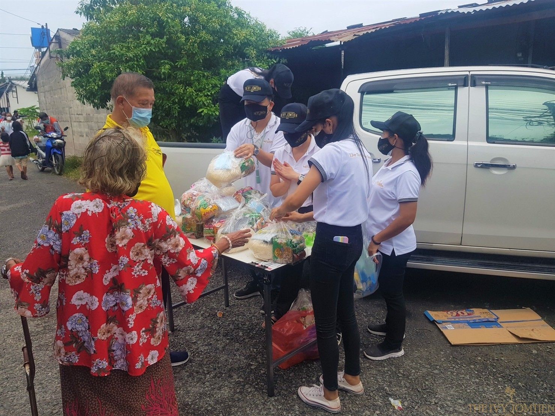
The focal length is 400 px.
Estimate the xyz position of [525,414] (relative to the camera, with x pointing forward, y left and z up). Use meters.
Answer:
(2.37, -1.46, -1.21)

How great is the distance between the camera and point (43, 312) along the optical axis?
1.62m

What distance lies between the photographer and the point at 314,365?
9.45ft

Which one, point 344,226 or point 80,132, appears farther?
point 80,132

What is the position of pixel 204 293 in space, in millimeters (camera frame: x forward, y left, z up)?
(3779, 686, -800)

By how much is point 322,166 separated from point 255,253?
0.72 m

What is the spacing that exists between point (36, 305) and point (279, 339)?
165 cm

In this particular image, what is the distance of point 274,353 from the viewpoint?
277 cm

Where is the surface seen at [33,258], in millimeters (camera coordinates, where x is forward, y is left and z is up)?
(1502, 907, -188)

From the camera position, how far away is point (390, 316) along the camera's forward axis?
2858 mm

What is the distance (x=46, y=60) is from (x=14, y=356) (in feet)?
55.6

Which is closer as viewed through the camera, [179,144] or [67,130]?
[179,144]

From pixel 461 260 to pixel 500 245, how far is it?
354 mm

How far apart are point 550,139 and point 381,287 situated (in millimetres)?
1912

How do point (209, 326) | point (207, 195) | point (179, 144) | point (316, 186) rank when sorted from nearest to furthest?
1. point (316, 186)
2. point (207, 195)
3. point (209, 326)
4. point (179, 144)

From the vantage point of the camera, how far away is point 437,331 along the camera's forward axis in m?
3.26

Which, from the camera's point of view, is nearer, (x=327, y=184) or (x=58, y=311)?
(x=58, y=311)

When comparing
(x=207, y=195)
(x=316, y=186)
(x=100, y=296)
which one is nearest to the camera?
(x=100, y=296)

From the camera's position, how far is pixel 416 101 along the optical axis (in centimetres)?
368

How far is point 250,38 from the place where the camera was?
7441 mm

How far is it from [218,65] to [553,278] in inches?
248

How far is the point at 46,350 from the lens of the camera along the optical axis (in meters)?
3.12

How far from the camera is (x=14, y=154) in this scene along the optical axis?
1147cm
